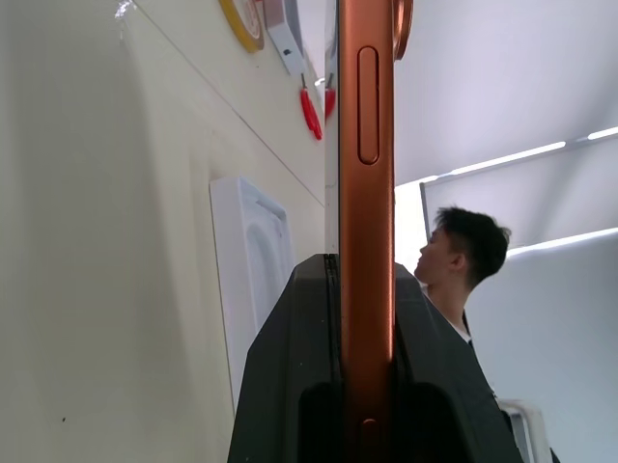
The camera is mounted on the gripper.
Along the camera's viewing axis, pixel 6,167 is 11.9 cm out.
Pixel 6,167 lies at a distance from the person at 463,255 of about 89.1 cm.
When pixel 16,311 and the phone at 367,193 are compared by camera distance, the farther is pixel 16,311.
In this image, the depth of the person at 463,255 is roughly 88.2 cm.
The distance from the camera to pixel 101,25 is 18.3 cm.
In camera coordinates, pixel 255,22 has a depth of 46.3 cm.
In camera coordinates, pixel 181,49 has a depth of 25.8 cm.
